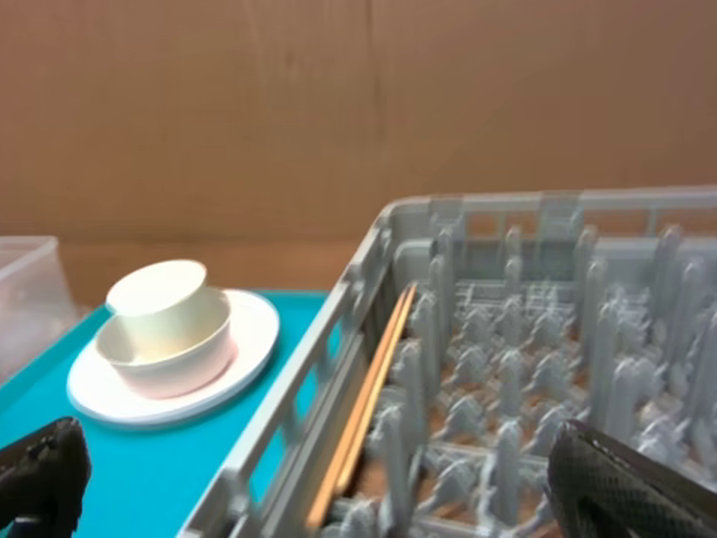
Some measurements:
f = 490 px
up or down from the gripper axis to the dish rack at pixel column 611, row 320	down
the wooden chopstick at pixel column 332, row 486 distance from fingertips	19.8 centimeters
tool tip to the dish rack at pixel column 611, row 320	26.0 centimeters
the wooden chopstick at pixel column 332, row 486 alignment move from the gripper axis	right by 0.8 centimeters / down by 15.4 centimeters
